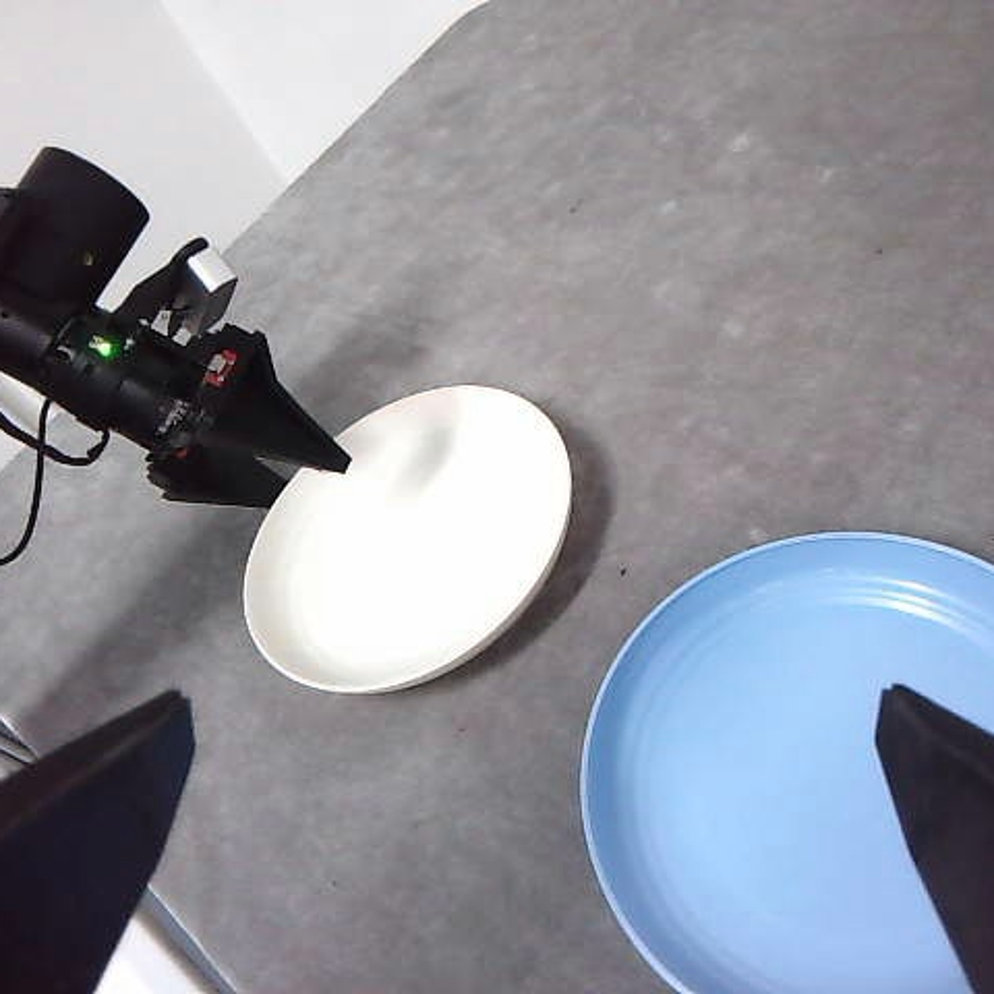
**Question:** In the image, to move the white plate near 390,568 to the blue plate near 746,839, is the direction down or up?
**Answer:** Down

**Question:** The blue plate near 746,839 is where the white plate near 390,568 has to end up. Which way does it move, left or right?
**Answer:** Right

